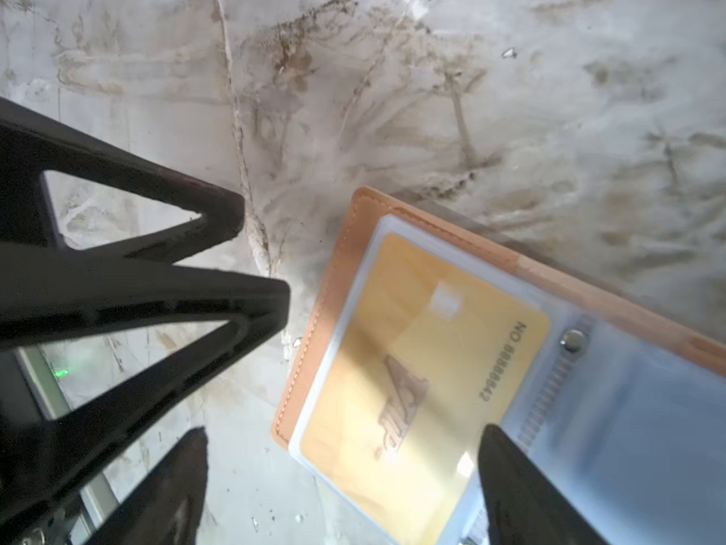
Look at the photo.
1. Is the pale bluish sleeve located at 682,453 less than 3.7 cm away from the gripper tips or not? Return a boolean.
false
